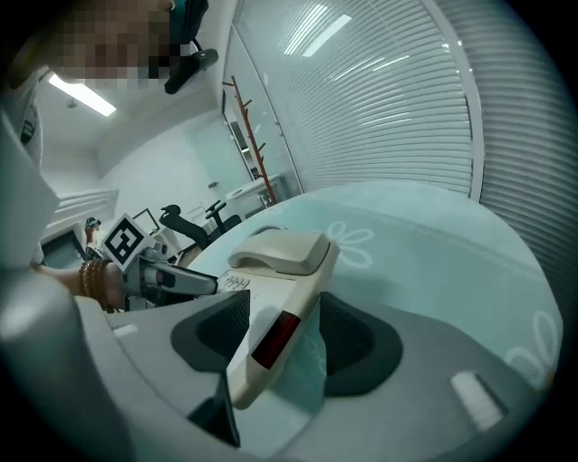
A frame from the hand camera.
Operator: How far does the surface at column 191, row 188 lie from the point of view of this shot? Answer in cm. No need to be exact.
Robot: 224 cm
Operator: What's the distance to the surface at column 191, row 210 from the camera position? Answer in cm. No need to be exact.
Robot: 237 cm
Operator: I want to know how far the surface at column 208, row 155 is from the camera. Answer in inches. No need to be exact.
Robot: 85 in
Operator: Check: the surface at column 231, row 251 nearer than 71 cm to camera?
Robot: Yes
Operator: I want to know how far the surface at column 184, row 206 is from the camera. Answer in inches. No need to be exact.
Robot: 90 in
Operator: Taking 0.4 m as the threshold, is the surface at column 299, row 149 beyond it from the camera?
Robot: Yes
